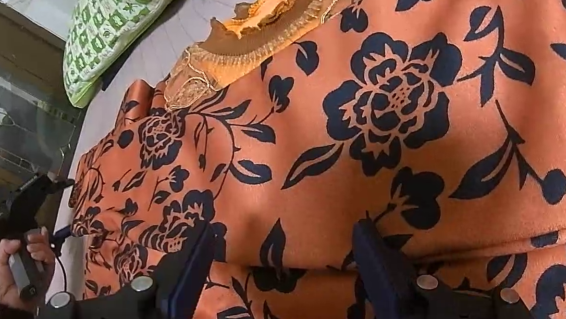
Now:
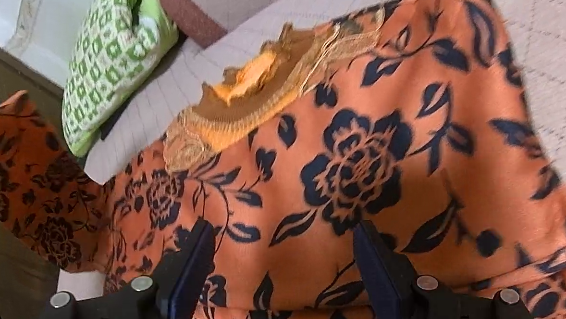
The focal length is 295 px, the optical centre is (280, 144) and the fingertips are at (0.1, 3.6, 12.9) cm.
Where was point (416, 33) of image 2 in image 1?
out of view
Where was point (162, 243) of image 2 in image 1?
[154, 184]
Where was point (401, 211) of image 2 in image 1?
[449, 145]
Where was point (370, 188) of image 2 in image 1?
[411, 118]
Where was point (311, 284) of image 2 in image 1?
[334, 236]
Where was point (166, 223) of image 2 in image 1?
[162, 163]
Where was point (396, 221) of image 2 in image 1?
[442, 159]
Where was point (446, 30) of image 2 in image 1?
out of view
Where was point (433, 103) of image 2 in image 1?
[482, 27]
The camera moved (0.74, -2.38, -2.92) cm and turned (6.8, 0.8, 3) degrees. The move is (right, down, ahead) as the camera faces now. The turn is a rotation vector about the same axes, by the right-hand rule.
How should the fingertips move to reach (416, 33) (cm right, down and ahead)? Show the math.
In image 1: out of view, so can't triangulate
Depth ≈ 16.8 cm
Right of the camera ≈ 8.8 cm
Down from the camera ≈ -7.2 cm
Offset = (right, down, depth) - fingertips = (8.8, -7.2, 16.8) - (0.1, 3.6, 12.9) = (8.7, -10.8, 3.9) cm
If I closed now, would that point be between the fingertips? no
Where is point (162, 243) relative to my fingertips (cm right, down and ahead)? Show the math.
In image 1: (154, 184)
Lens distortion: too large to triangulate
Depth ≈ 24.5 cm
Right of the camera ≈ -10.9 cm
Down from the camera ≈ 9.1 cm
Offset = (right, down, depth) - fingertips = (-10.9, 9.1, 24.5) - (0.1, 3.6, 12.9) = (-11.0, 5.5, 11.6) cm
If I closed now, would that point be between the fingertips? no
